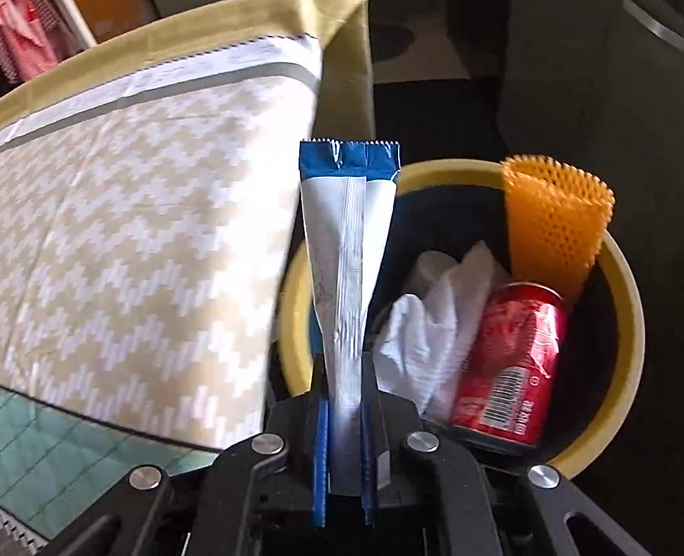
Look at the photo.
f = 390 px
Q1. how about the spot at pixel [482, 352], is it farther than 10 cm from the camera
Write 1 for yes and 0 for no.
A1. 1

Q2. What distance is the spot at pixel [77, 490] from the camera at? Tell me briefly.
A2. Roughly 15.1 cm from the viewpoint.

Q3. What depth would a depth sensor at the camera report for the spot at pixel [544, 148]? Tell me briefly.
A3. 78.1 cm from the camera.

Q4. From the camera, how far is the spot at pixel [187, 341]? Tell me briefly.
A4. Around 18.5 cm.

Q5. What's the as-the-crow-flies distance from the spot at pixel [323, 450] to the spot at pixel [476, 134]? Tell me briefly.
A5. Straight line: 124.3 cm.

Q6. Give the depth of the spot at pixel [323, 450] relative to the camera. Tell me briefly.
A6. About 7.9 cm.

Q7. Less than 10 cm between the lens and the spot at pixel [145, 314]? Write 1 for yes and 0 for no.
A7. 0

